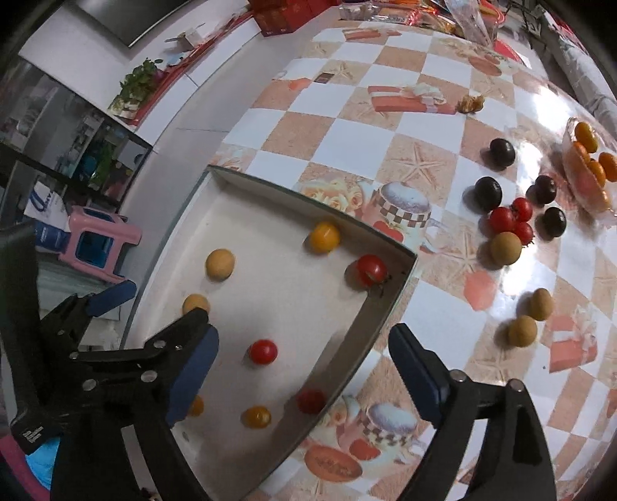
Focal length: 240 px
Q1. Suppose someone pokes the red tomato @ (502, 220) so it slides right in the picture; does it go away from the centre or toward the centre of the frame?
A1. away from the centre

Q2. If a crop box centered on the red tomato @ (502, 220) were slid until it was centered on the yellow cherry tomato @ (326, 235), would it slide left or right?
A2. left

